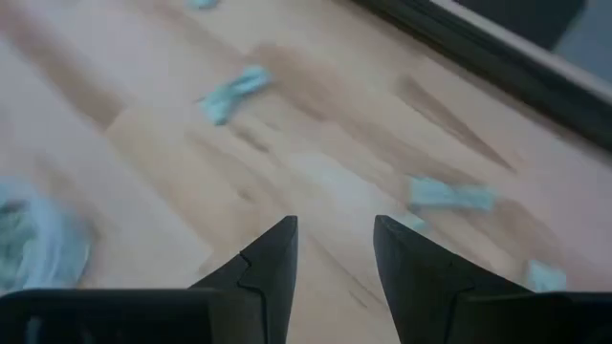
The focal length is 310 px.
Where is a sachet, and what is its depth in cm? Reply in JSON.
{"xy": [451, 197], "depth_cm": 20.4}
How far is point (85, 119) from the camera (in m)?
0.272
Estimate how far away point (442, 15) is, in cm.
22.8
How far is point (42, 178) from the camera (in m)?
0.264
